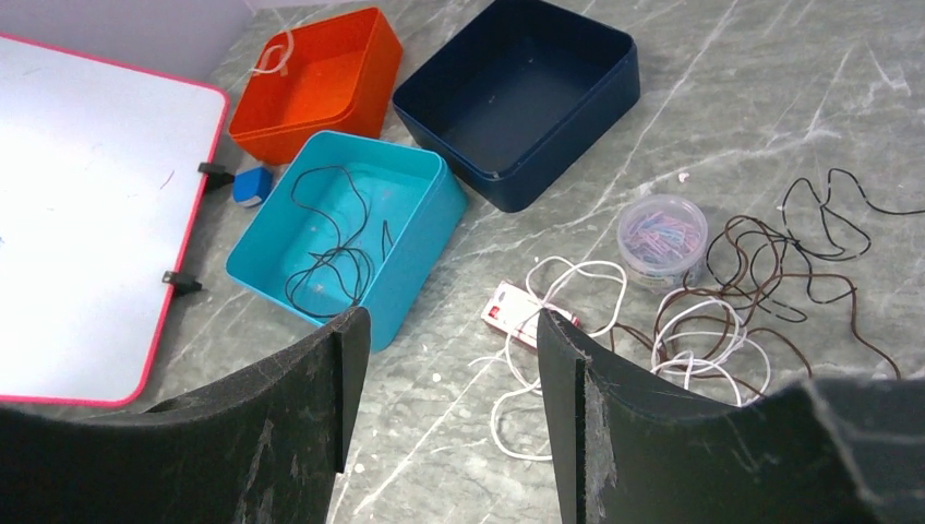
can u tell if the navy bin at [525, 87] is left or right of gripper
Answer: right
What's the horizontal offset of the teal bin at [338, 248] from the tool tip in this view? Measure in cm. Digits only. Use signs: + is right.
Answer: -13.2
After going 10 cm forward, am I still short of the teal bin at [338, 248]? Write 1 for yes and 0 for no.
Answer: 1
